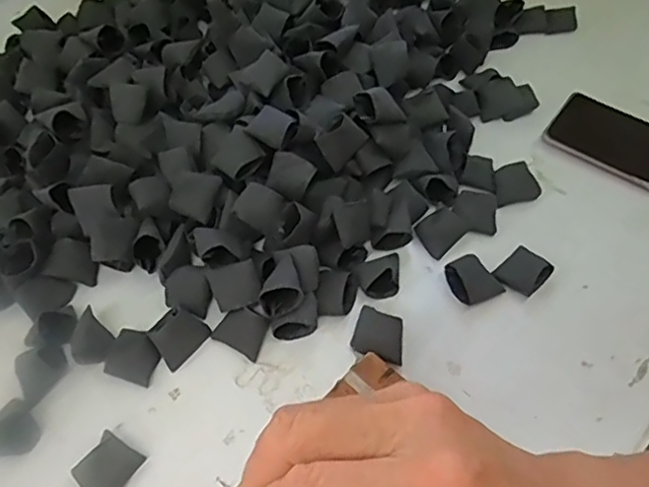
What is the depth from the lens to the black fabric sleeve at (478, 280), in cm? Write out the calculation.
Edge pixels: (461, 257), (484, 301)
Physical span across the view ≈ 4.1 cm
Apparent span = sqrt((484 - 461)^2 + (301 - 257)^2) = 50 px
Focal length ≈ 590 px
Depth = focal length * physical span / apparent span = 590 * 4.1 / 50 = 48.4 cm
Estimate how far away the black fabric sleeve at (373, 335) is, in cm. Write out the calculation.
Edge pixels: (350, 341), (402, 358)
Physical span across the view ≈ 4.1 cm
Apparent span = sqrt((402 - 350)^2 + (358 - 341)^2) = 55 px
Depth = focal length * physical span / apparent span = 590 * 4.1 / 55 = 44.0 cm
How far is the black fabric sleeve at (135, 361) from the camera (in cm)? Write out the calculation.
Edge pixels: (144, 332), (123, 379)
Physical span across the view ≈ 4.0 cm
Apparent span = sqrt((144 - 123)^2 + (379 - 332)^2) = 51 px
Depth = focal length * physical span / apparent span = 590 * 4.0 / 51 = 46.3 cm
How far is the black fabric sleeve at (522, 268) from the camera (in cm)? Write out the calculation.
Edge pixels: (538, 255), (510, 288)
Physical span across the view ≈ 3.5 cm
Apparent span = sqrt((538 - 510)^2 + (288 - 255)^2) = 43 px
Depth = focal length * physical span / apparent span = 590 * 3.5 / 43 = 48.0 cm
